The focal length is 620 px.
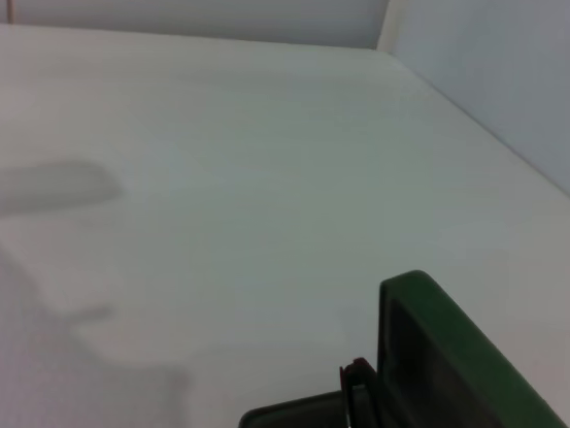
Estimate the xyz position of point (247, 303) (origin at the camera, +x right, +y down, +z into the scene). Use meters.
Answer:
(-0.017, 0.041, 0.284)

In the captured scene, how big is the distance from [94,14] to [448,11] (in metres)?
0.31

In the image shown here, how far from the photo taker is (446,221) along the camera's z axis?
0.37 metres

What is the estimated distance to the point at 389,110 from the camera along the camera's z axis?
505 millimetres

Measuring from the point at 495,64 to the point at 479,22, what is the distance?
0.04m

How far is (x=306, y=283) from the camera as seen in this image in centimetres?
30.3

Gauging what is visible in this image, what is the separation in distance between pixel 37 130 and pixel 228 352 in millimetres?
202

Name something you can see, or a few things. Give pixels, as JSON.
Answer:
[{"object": "black glasses", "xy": [355, 407]}]

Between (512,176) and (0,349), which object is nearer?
(0,349)

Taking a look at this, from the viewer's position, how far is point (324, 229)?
343 millimetres

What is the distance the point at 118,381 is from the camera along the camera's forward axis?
9.43 inches

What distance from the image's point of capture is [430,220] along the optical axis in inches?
14.58

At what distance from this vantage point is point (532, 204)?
410 millimetres

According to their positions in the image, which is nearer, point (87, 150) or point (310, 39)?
point (87, 150)

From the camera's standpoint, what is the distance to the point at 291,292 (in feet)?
0.97

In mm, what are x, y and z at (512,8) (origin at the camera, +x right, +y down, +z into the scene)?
(169, -152, 461)

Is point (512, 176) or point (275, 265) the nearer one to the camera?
point (275, 265)

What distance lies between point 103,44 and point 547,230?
1.195 ft
